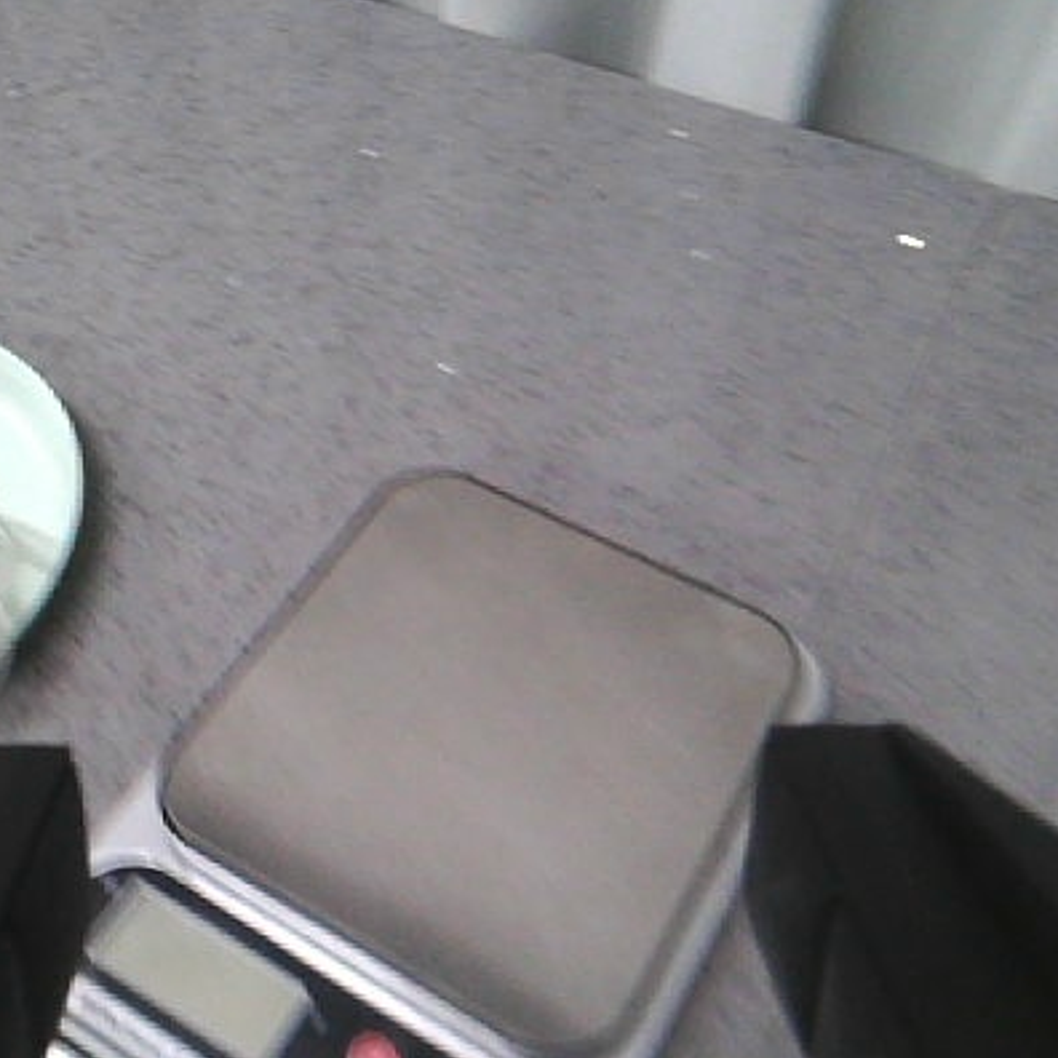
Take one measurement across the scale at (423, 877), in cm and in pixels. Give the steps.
Real size ≈ 14.0 cm
Opposite edges: (180, 741), (687, 986)
Size in the image = √((687 - 180)² + (986 - 741)²) = 563 px
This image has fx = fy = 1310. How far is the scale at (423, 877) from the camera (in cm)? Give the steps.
Depth = focal length × real size / size in the image = 1310 × 14.0 / 563 = 32.6 cm
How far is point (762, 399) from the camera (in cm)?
47.1
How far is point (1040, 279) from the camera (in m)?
0.51
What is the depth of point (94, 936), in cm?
32.8
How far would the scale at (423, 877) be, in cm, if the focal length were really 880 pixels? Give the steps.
Depth = focal length × real size / size in the image = 880 × 14.0 / 563 = 21.9 cm
